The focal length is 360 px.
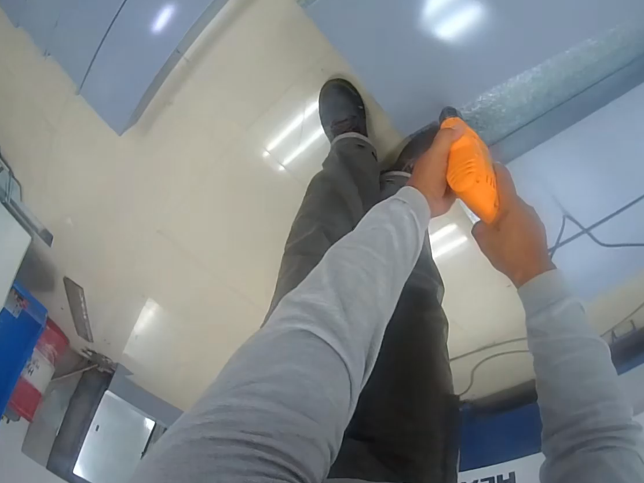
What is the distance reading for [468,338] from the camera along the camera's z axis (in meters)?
1.490

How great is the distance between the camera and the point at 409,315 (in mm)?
548

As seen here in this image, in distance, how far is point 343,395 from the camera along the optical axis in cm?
27.1

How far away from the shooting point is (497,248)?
40.2 cm

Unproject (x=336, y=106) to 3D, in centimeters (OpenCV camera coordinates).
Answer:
(2.7, -31.8, 80.5)

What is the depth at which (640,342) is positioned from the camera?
1.190 metres

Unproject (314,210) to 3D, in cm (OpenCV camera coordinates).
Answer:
(-1.4, -5.9, 68.4)

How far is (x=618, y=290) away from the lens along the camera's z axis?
3.444 ft

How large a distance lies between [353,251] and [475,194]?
0.178 metres

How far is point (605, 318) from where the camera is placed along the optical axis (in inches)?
44.56

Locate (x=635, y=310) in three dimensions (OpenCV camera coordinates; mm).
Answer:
(1338, 342, 1089)

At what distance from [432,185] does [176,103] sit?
78.2 cm

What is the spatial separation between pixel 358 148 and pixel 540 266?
51.0 cm

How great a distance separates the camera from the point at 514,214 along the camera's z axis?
39.3cm

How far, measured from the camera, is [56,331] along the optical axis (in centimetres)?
228.4
